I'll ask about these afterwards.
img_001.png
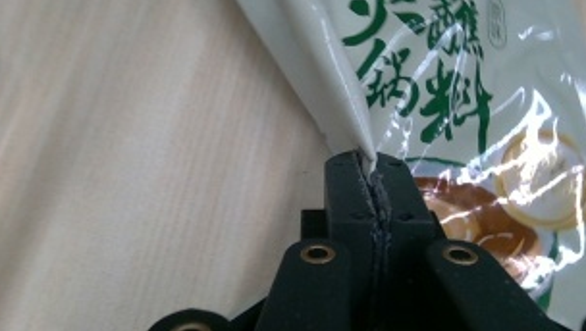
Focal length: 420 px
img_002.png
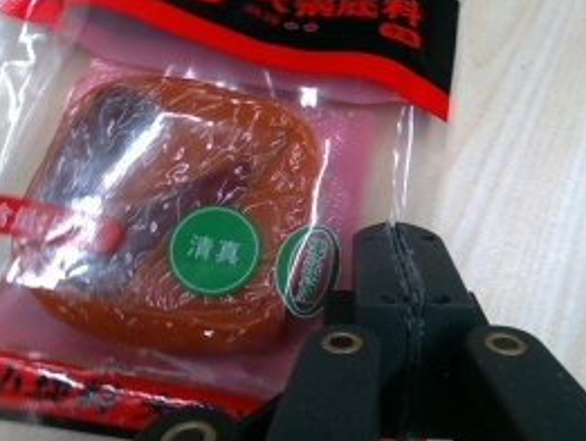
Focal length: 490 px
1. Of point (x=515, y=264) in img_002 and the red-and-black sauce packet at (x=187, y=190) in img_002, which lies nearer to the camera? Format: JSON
{"estimate": "red-and-black sauce packet at (x=187, y=190) in img_002"}
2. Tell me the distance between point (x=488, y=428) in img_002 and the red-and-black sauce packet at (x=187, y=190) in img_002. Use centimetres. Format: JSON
{"estimate_cm": 6.5}
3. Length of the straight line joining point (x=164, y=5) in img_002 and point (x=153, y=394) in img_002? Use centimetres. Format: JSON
{"estimate_cm": 9.1}
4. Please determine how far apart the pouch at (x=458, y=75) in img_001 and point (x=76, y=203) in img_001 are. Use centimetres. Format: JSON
{"estimate_cm": 11.6}
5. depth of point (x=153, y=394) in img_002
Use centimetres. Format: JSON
{"estimate_cm": 8.7}
